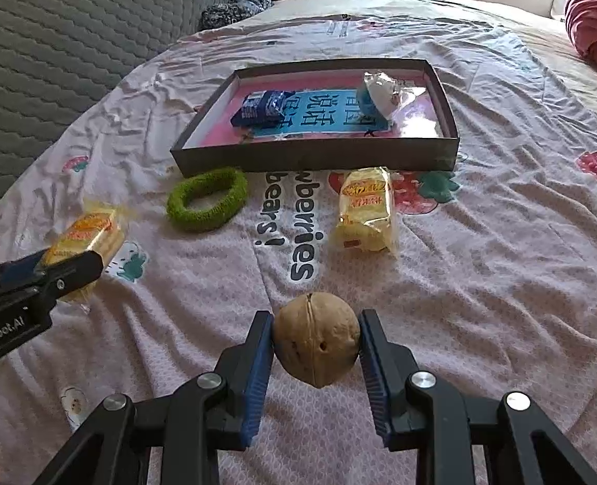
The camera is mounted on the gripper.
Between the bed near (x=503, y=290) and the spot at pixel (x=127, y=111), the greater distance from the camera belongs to the spot at pixel (x=127, y=111).
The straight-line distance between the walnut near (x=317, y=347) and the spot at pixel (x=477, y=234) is 17.6 cm.
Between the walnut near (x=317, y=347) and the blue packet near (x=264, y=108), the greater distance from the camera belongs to the blue packet.
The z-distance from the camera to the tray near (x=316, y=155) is 30.1 cm.
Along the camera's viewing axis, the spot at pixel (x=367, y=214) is 21.3 cm out.
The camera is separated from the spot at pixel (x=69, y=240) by 18.0 cm.
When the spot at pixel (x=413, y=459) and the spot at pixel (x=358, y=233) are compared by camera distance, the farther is the spot at pixel (x=358, y=233).
